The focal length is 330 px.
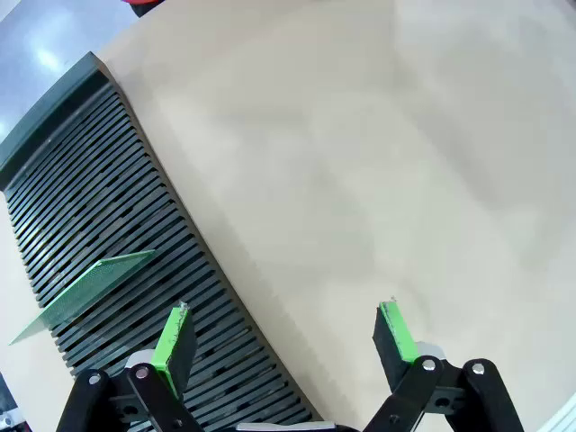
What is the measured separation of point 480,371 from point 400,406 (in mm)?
34

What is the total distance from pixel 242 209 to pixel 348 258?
0.295 feet

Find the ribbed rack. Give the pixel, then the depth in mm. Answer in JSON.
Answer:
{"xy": [100, 189], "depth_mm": 243}

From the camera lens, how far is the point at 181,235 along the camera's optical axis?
233 mm

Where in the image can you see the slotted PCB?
(85, 292)

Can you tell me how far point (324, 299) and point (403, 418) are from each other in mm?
168

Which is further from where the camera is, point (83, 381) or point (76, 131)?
point (76, 131)

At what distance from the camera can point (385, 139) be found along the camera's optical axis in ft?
0.820

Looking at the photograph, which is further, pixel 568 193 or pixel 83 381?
pixel 568 193

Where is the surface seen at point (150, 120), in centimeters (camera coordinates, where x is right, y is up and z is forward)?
(-12.6, 9.3, 27.3)

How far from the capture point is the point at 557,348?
0.208 m

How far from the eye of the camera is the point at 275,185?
0.829 feet

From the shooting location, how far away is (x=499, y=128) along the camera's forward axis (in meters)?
0.242

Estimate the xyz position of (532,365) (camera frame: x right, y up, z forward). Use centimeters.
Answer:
(21.6, -12.8, 21.0)

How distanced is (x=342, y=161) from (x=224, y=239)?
0.362ft

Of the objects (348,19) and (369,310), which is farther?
(348,19)

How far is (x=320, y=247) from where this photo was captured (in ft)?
0.796

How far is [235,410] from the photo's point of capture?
209 millimetres

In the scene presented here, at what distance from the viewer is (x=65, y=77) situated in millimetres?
242
